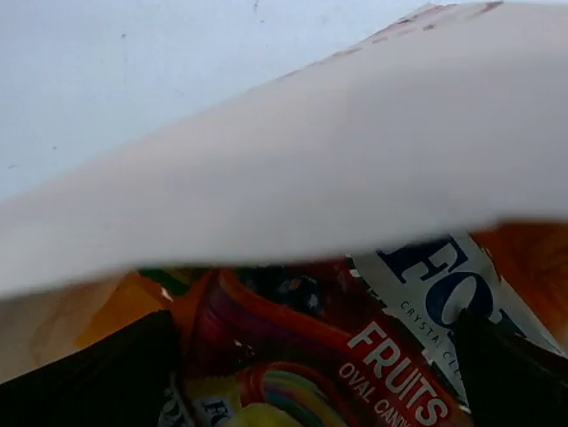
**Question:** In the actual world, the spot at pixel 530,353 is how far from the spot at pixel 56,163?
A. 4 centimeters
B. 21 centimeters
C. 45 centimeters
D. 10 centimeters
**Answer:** C

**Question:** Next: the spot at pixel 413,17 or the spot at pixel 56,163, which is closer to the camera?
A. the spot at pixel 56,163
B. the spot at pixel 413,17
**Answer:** B

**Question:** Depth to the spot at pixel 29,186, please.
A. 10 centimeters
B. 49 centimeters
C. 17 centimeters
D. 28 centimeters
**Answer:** B

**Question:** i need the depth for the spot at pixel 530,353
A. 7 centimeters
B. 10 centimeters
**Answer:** B

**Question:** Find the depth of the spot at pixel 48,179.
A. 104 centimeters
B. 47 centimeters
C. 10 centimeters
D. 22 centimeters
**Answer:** B

